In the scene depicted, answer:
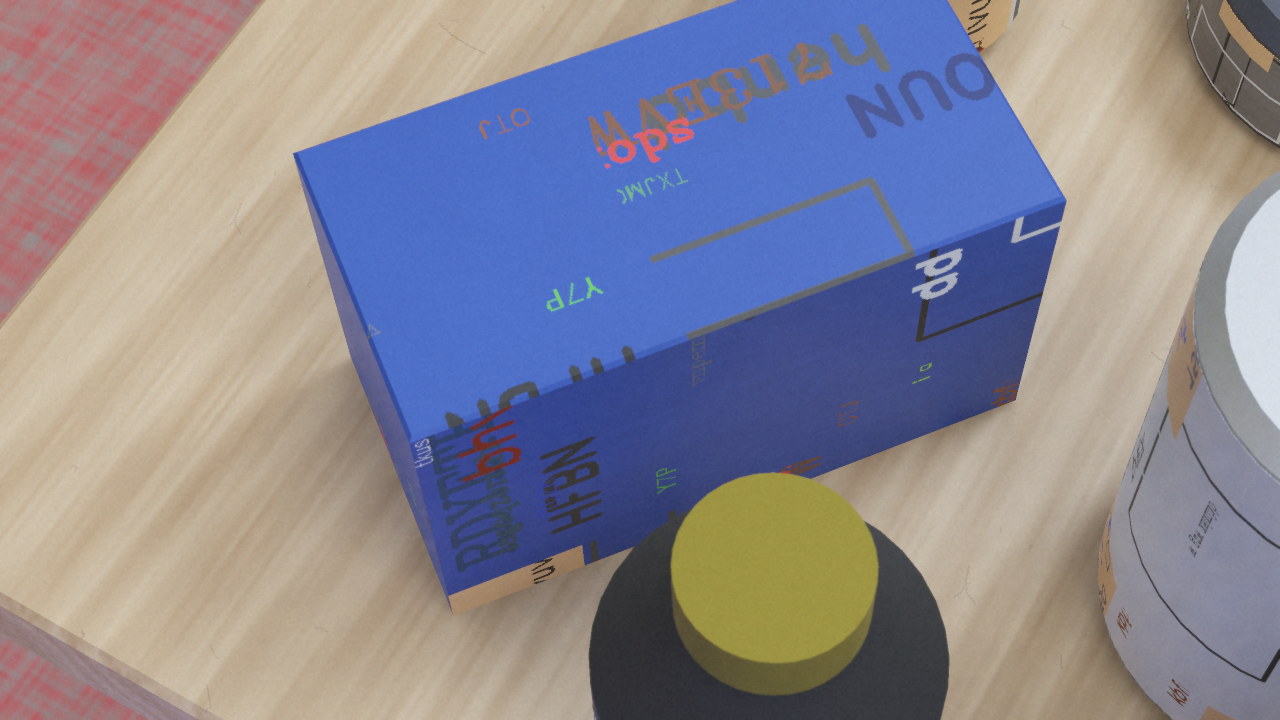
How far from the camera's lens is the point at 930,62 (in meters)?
0.42

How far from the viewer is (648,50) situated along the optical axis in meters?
0.42

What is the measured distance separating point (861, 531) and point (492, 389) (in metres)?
0.08

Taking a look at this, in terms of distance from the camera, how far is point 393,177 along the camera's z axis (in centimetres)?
41.0

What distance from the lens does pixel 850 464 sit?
0.47 metres

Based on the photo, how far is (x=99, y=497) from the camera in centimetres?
46.7

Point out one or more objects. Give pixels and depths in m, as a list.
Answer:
- bottle (768,615): 0.326 m

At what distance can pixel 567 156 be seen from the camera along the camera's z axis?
0.41m

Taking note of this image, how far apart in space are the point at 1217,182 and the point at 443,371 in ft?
0.65

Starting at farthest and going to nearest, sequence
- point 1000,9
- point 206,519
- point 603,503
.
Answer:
point 1000,9 → point 206,519 → point 603,503

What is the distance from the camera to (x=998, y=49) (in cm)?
51.6

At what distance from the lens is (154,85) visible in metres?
1.34

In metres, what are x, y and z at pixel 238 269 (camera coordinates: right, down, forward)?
(-0.087, -0.020, 0.493)

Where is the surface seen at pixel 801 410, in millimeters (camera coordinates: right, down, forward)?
(31, 10, 435)

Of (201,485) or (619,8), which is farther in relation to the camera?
(619,8)

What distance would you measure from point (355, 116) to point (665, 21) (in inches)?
2.92

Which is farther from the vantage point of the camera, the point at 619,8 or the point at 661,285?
the point at 619,8

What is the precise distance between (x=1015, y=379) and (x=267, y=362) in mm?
156
